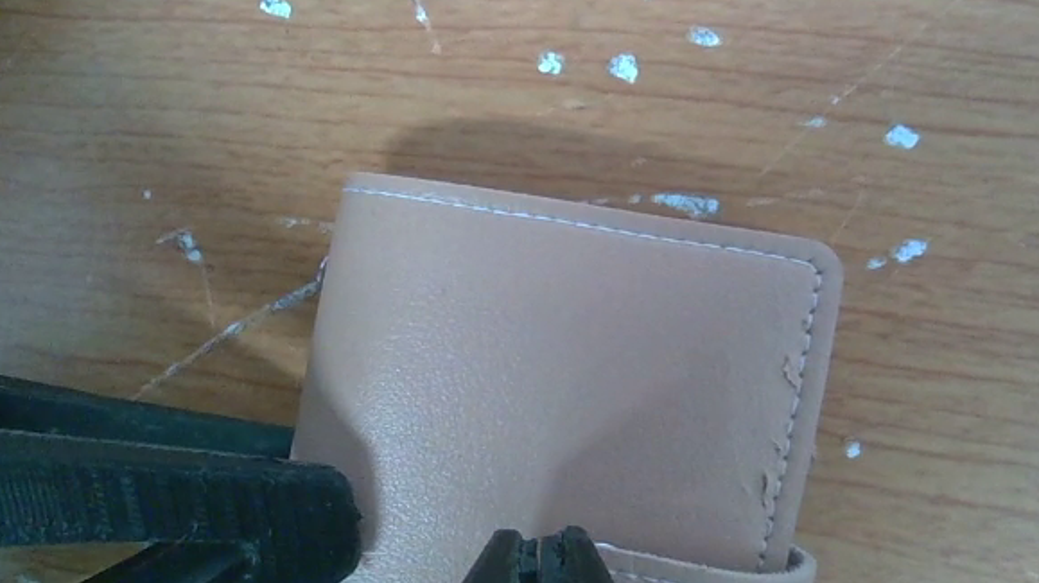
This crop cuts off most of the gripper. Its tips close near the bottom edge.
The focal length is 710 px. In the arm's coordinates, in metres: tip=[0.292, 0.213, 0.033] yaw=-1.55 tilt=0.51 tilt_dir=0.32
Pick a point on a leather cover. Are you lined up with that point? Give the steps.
Leather cover: pixel (533, 366)
Where the gripper would land: (571, 509)
Error right in the image ≈ -0.001 m
Error up in the image ≈ 0.025 m
Image right, in the arm's axes = (cos(yaw), sin(yaw)) = (cos(-1.55), sin(-1.55)) = (0.021, -1.000)
Image up, in the arm's axes = (-sin(yaw), cos(yaw)) = (1.000, 0.021)
Move = error right × image right + error up × image up = -0.001 × (0.021, -1.000) + 0.025 × (1.000, 0.021) = (0.025, 0.002) m
Goal = tip + move = (0.292, 0.213) + (0.025, 0.002) = (0.317, 0.215) m
Length of the move = √(0.025² + 0.002²) = 0.025 m
Lined up (within 0.02 m)? 0.025 ≥ 0.02, so no
